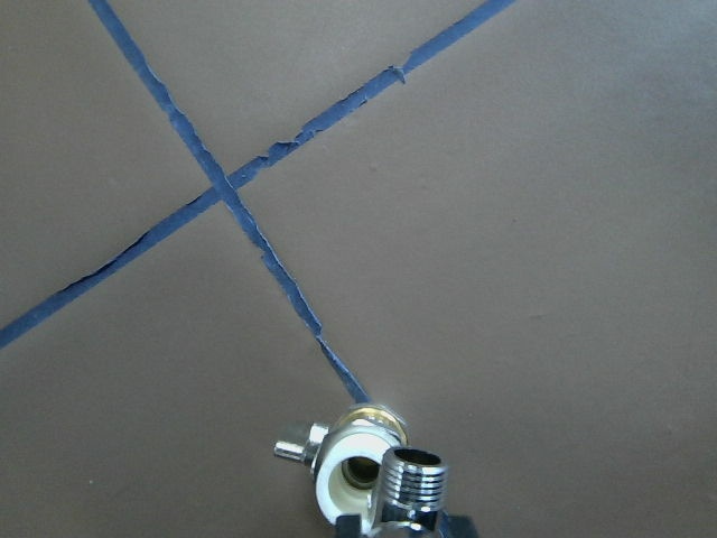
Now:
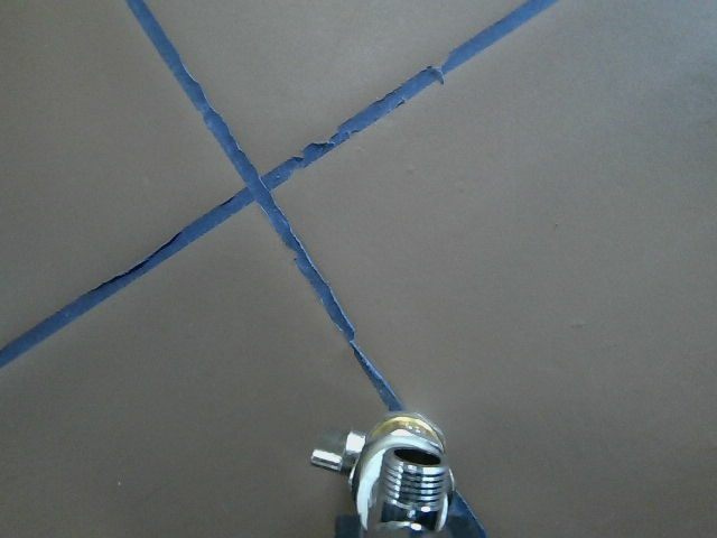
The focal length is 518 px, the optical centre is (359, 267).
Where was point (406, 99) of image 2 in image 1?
[368, 98]
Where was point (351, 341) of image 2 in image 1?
[317, 336]
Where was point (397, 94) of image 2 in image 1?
[359, 94]
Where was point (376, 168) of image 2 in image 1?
[341, 167]
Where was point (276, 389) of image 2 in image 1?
[244, 385]
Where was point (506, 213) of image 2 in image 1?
[467, 209]
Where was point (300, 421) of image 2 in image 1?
[269, 416]
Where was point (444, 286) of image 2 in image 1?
[407, 281]
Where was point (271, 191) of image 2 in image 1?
[237, 190]
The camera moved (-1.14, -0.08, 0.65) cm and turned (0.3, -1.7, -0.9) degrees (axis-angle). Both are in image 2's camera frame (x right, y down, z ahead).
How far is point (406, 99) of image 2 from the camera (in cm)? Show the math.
Match in image 1: (368, 98)
Lens distortion: small
With the camera's turn undone = (368, 98) rotated by (-0.3, 1.7, 0.9) degrees = (386, 101)
Parallax in x = 386 - 406 = -20 px
Pixels from centre = 386 - 359 = 27 px
Depth = (focal length * move right - pixels from centre * move ahead) / parallax = (518 * (-1.14) - 27 * 0.65) / (-20) = (-590.52 - 17.55) / (-20) = -608.07 / (-20) = 30.4 cm
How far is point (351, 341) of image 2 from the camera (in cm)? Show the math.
Match in image 1: (317, 336)
Lens distortion: small
With the camera's turn undone = (317, 336) rotated by (-0.3, 1.7, 0.9) degrees = (331, 338)
Parallax in x = 331 - 351 = -20 px
Pixels from centre = 331 - 359 = -28 px
Depth = (focal length * move right - pixels from centre * move ahead) / parallax = (518 * (-1.14) - (-28) * 0.65) / (-20) = (-590.52 - (-18.2)) / (-20) = -572.32 / (-20) = 28.6 cm
